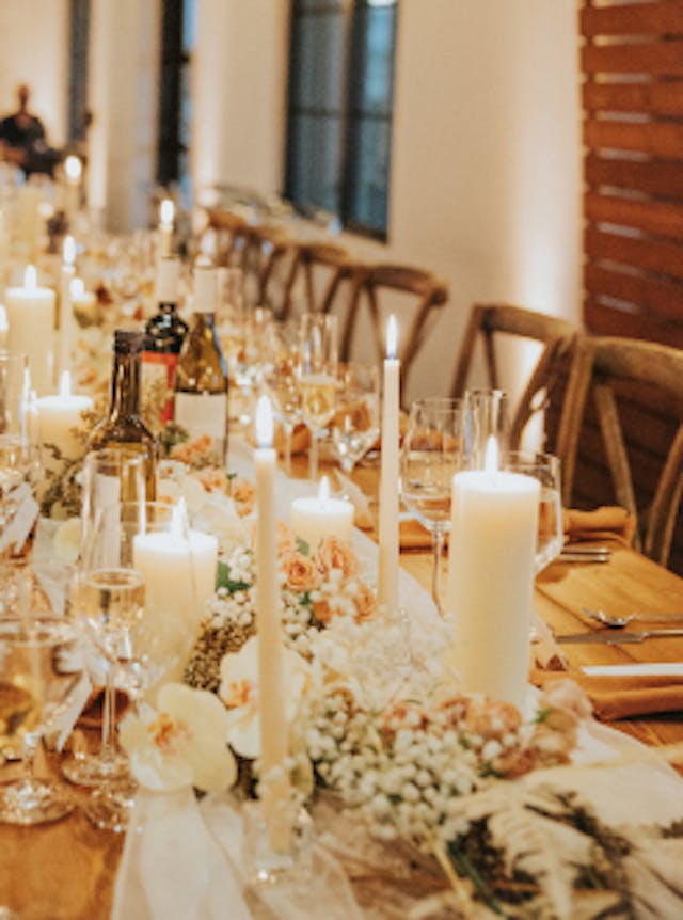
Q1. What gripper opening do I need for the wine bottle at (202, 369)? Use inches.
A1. 2.4 in

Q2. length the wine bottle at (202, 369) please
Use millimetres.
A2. 242 mm

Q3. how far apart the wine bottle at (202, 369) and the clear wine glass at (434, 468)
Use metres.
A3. 0.740 m

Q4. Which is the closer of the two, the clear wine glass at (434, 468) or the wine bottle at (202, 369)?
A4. the clear wine glass

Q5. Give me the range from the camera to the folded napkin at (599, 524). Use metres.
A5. 2.568 m

